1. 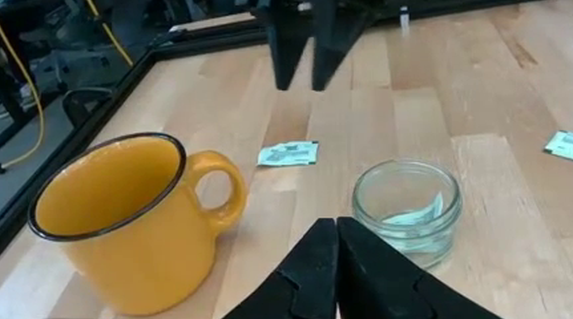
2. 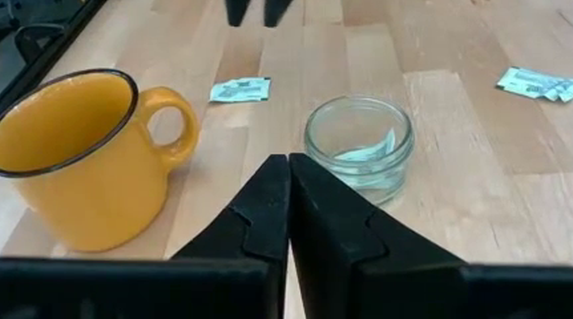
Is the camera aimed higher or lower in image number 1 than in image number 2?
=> Higher
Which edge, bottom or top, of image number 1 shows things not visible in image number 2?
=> Top
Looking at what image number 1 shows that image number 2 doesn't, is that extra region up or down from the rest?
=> Up
